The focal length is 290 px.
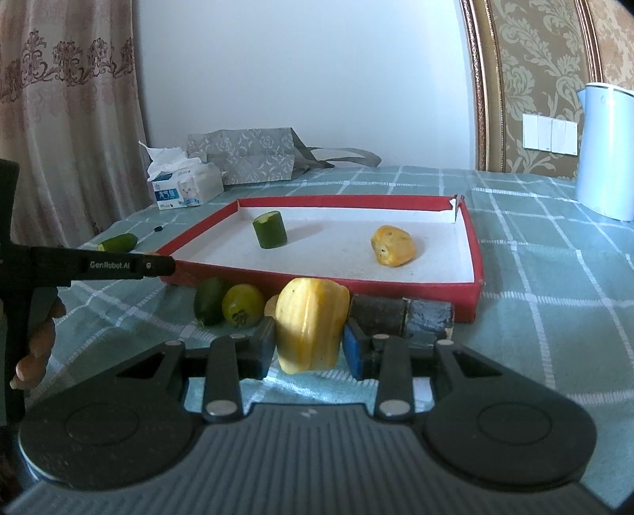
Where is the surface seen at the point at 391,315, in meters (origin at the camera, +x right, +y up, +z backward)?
(0.051, -0.039, -0.173)

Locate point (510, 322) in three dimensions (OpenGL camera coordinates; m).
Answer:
(0.154, -0.054, -0.182)

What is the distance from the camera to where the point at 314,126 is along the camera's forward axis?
865 mm

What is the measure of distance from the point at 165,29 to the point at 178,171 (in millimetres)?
880

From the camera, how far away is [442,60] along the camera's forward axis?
2.068 ft

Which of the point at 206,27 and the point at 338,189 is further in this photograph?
the point at 206,27

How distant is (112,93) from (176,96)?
0.29 metres

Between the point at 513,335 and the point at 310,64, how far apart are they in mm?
887

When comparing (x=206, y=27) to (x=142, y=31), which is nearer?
(x=206, y=27)

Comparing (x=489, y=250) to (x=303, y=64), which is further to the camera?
(x=303, y=64)

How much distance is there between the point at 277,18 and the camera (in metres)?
0.73

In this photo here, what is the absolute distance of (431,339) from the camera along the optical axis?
0.16 meters

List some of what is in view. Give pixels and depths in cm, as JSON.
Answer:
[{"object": "upright cucumber stub", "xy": [270, 229], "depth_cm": 33.2}, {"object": "large yellow fruit chunk", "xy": [311, 329], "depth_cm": 12.1}, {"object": "red tray", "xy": [474, 254], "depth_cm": 22.7}]

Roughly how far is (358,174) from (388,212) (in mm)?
278

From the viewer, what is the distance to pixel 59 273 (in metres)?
0.14

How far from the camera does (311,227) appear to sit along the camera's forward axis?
0.38 m

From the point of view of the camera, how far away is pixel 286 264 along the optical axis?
30.8cm

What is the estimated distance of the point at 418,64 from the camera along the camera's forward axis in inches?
26.09
